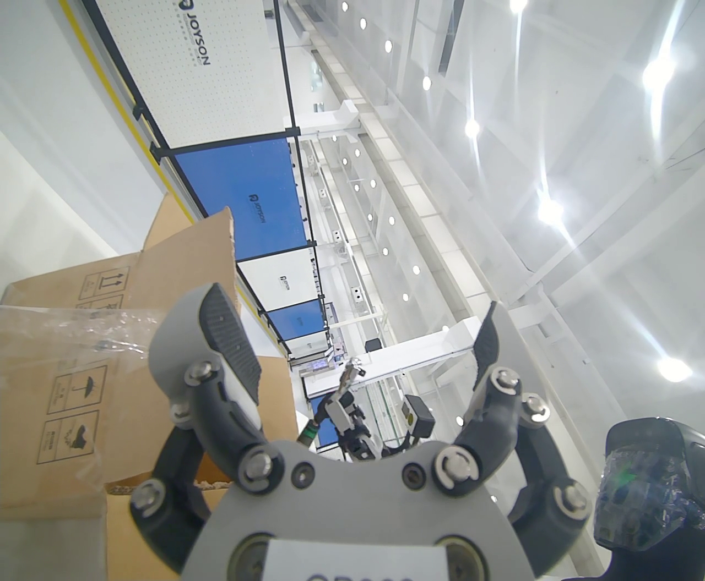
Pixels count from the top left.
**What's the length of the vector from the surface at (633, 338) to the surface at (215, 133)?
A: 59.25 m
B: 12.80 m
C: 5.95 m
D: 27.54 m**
C: 5.95 m

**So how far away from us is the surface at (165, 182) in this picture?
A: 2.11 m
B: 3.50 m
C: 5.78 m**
A: 2.11 m

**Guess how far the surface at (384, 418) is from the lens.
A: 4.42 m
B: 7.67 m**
B: 7.67 m

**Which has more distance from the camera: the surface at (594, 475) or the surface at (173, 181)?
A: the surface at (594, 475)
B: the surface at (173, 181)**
A: the surface at (594, 475)

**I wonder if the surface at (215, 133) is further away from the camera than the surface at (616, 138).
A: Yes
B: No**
B: No

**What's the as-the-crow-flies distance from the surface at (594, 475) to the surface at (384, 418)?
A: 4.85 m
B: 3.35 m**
A: 4.85 m

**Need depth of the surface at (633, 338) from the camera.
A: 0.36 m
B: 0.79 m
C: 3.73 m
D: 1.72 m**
C: 3.73 m

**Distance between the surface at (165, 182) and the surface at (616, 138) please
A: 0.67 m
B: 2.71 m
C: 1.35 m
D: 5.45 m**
D: 5.45 m

